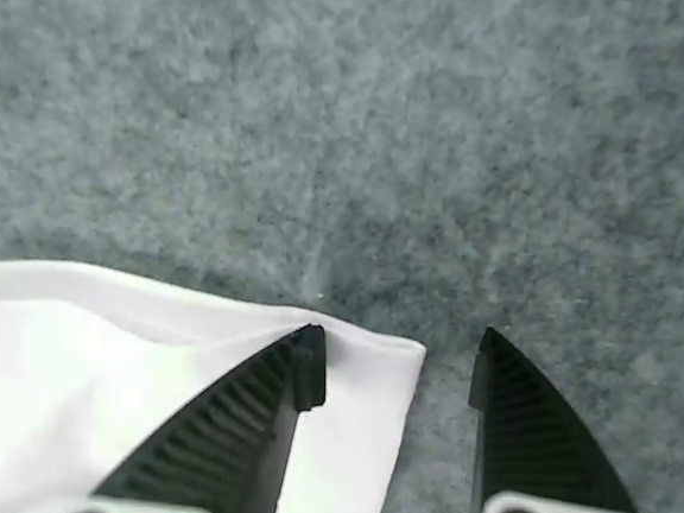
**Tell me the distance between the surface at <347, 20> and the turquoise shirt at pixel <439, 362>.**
turquoise shirt not found

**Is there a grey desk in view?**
yes

